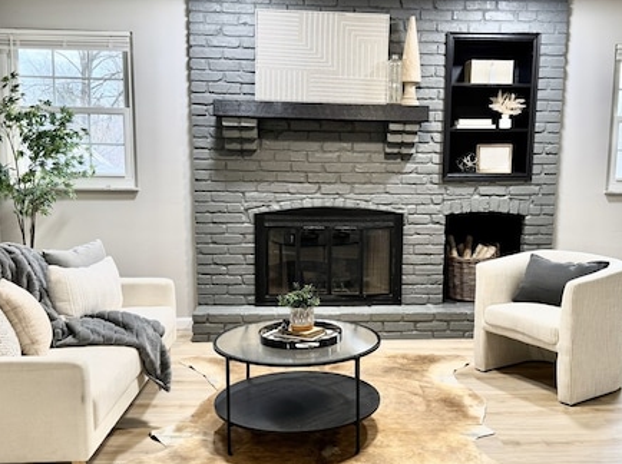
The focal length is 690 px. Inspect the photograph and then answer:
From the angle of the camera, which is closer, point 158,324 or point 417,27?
point 158,324

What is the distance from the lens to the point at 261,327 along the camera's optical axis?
3405 mm

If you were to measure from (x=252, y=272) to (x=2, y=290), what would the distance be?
2217 mm

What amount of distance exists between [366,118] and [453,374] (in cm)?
181

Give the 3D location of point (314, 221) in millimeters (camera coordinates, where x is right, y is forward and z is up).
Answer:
(30, 4945, 77)

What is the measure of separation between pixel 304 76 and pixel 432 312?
6.12 ft

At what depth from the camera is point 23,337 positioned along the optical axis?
289 cm

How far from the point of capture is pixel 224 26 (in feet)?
15.5

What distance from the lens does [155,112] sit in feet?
16.0

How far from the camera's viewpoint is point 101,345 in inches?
126

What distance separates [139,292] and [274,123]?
1533mm

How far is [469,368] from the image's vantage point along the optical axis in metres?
4.15

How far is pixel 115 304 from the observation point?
3748 millimetres

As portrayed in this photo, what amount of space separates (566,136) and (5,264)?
377 cm

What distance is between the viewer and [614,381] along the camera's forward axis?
370 centimetres

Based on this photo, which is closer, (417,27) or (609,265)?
(609,265)

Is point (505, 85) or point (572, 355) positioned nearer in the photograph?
point (572, 355)

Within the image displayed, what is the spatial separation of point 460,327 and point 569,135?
1.62m

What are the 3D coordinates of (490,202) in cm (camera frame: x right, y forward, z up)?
(132, 493, 22)

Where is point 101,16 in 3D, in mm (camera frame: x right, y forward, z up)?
(-1415, 4797, 1462)

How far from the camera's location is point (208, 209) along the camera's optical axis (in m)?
4.90
